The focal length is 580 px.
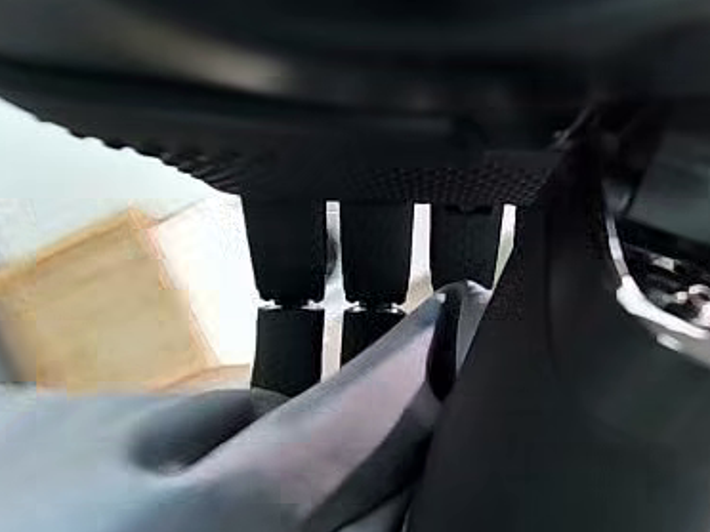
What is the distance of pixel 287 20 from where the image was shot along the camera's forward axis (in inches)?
2.16

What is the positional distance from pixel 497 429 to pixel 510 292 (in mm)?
16

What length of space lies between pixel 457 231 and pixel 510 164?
0.049 metres

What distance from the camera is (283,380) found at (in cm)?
13.6

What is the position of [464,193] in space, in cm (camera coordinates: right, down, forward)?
(1.6, -1.1, 8.4)

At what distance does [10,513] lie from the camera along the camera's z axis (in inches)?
3.55

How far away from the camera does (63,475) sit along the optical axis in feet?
0.304

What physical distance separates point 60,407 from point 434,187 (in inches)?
2.99

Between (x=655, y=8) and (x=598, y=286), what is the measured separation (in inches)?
0.98

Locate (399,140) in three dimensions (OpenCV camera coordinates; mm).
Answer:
(5, -14, 68)

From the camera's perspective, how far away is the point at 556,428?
0.195 feet

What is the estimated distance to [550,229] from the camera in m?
0.063

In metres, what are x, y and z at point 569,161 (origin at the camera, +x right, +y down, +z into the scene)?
(0.024, -0.012, 0.064)

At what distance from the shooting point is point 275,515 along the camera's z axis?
0.084 m

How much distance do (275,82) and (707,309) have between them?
50 millimetres

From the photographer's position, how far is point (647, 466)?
0.186ft

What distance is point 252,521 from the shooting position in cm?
8.4
